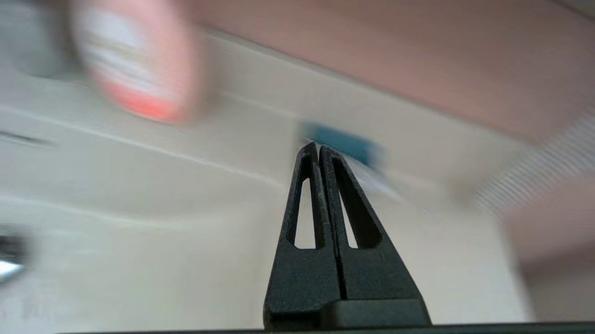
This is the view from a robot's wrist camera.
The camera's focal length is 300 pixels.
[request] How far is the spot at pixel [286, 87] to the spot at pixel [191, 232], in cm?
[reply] 22.9 centimeters or so.
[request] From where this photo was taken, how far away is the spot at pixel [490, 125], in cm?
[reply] That's 44.8 centimeters.
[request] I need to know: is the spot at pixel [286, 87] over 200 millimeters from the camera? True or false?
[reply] true
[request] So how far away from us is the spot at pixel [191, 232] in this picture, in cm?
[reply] Approximately 38.9 centimeters.
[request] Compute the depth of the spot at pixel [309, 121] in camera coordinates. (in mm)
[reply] Somewhere near 438 millimeters.
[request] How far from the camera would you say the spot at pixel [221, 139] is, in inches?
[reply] The spot at pixel [221, 139] sits about 14.6 inches away.
